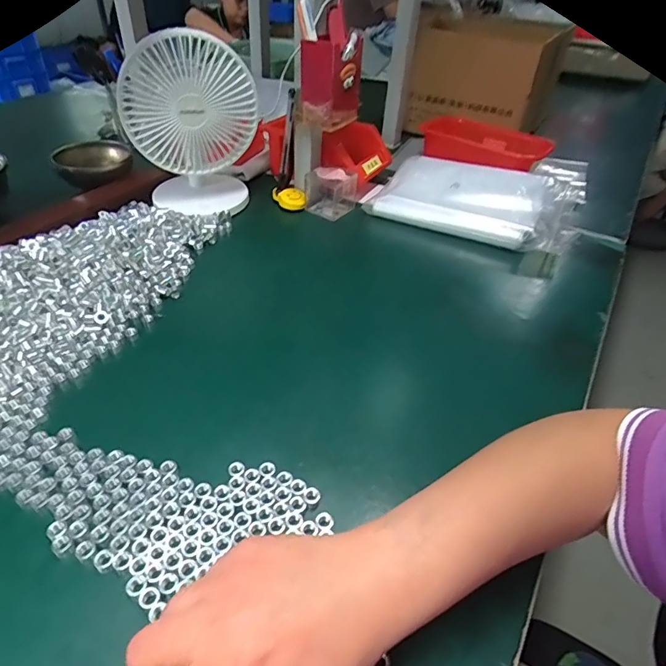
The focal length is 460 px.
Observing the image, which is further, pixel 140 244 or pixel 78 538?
pixel 140 244

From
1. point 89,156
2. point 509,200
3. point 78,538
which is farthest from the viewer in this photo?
point 89,156

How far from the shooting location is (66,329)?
1.487 ft

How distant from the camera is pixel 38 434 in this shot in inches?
14.52

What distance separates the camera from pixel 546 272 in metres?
0.61

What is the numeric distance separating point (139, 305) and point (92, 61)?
1.783ft

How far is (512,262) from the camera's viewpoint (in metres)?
0.62

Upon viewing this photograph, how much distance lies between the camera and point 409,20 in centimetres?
84.8

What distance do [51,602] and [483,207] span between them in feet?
1.97

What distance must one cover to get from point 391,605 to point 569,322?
1.544ft

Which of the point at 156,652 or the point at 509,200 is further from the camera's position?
the point at 509,200

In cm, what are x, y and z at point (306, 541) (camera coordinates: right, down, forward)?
(-1.4, 10.6, 23.5)

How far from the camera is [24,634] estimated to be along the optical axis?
10.70 inches

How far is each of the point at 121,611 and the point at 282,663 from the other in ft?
0.47

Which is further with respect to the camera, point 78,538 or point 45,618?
point 78,538

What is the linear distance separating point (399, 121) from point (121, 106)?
60.6 centimetres

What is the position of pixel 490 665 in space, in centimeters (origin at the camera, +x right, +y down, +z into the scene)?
(9.1, 19.1, 26.6)

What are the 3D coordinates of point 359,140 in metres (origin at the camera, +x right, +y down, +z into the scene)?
(0.045, -0.331, 0.799)

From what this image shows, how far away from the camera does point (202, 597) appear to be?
210mm

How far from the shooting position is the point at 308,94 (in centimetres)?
61.0

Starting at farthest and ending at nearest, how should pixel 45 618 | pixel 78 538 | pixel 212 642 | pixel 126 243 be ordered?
pixel 126 243
pixel 78 538
pixel 45 618
pixel 212 642

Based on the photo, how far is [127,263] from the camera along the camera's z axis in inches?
21.31

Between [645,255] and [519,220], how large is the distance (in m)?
1.42
